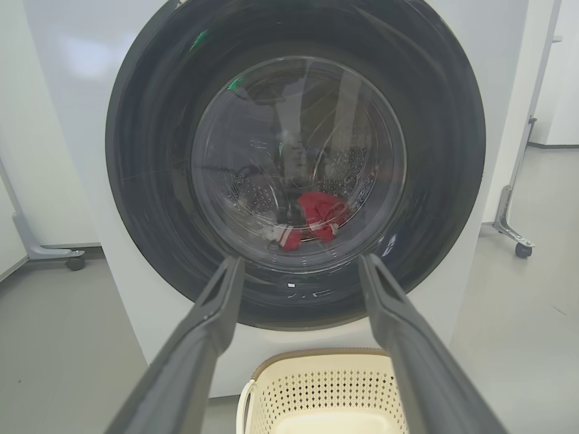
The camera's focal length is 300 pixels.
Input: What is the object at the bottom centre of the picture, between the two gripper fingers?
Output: It is a plastic basket with small holes in its side.
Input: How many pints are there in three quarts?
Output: Six pints
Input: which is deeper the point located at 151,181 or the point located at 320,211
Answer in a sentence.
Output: The point located at 320,211, it's more distant.
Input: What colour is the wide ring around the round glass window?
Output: The wide ring is black.
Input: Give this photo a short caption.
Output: Gripper facing a front-loading washing machine
